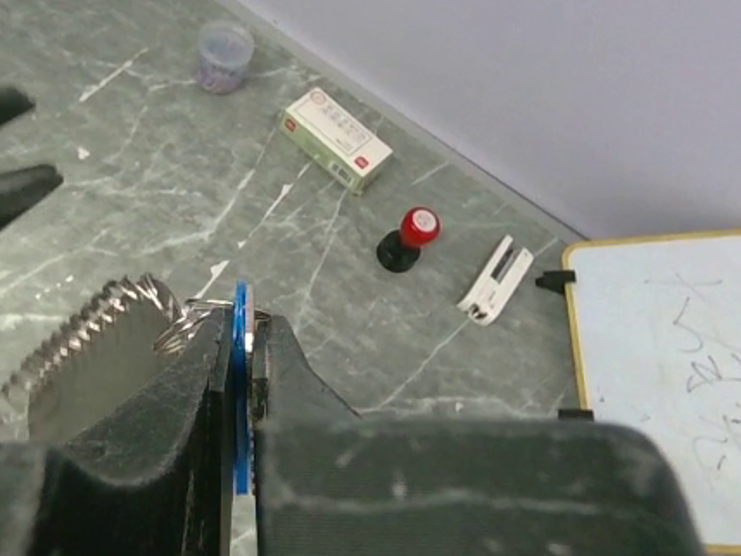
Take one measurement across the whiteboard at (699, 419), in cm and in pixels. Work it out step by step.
True size ≈ 29.3 cm
Endpoints: (685, 234), (709, 546)
Size in pixels = √((709 − 685)² + (546 − 234)²) = 313 px
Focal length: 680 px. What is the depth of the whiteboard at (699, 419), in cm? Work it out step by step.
Depth = focal length × true size ÷ size in pixels = 680 × 29.3 ÷ 313 = 63.7 cm
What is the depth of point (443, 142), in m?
0.797
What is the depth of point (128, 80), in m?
0.724
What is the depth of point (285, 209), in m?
0.696
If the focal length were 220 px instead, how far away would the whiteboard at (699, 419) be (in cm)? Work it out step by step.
Depth = focal length × true size ÷ size in pixels = 220 × 29.3 ÷ 313 = 20.6 cm
